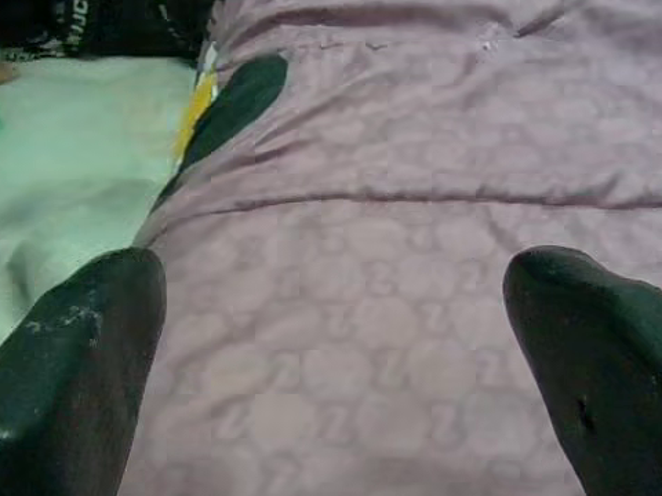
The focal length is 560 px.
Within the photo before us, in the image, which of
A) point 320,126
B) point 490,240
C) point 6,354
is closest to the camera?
point 6,354

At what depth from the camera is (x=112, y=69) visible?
1.02 metres

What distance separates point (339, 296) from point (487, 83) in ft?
0.54

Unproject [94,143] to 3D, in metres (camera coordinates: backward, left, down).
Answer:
(-0.897, 0.388, -0.171)

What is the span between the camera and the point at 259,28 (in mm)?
367

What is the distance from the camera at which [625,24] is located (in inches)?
13.26

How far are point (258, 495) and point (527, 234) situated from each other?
14.1cm

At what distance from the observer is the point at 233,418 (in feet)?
0.58

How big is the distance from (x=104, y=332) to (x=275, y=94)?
25.4 cm

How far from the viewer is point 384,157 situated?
0.26 m

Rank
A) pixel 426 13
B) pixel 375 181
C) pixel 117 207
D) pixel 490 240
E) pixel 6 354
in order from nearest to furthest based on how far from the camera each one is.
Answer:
pixel 6 354 → pixel 490 240 → pixel 375 181 → pixel 426 13 → pixel 117 207

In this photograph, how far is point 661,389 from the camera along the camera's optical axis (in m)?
0.06

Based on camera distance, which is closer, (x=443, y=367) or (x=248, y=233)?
(x=443, y=367)

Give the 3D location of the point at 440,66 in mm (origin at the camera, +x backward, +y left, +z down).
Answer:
(-311, -60, -100)

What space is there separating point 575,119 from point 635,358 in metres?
0.25

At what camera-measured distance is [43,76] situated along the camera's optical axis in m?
1.00

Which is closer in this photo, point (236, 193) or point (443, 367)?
point (443, 367)

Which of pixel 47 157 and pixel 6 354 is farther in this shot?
pixel 47 157

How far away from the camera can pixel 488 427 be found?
175 mm

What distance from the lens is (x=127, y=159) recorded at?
2.885 feet

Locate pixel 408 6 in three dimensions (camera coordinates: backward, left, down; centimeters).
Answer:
(-34.4, -4.8, -14.9)

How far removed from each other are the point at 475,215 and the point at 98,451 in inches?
7.40

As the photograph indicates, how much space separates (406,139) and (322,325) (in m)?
0.12
